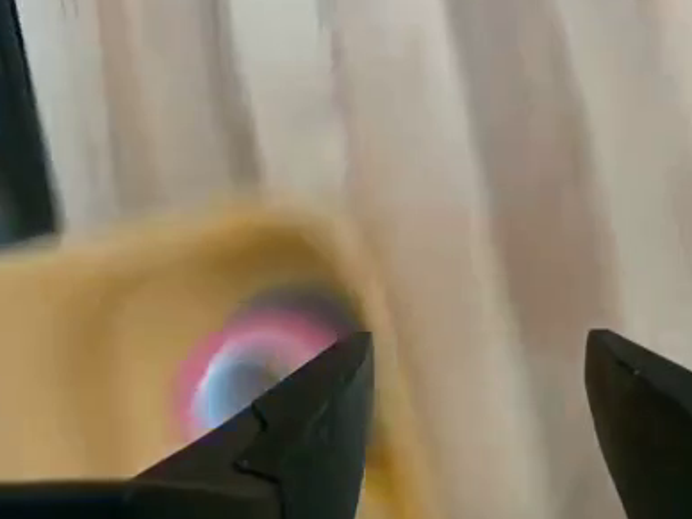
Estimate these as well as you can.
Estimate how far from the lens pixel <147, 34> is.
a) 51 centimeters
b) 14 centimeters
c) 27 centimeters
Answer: c
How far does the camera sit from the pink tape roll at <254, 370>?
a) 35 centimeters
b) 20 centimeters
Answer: b
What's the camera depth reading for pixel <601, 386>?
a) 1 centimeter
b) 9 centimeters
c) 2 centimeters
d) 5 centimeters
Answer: b
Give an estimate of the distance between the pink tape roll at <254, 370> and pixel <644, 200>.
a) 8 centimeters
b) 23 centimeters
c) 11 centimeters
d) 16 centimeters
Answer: d
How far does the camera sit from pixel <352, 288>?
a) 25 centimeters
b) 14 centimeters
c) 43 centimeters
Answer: a
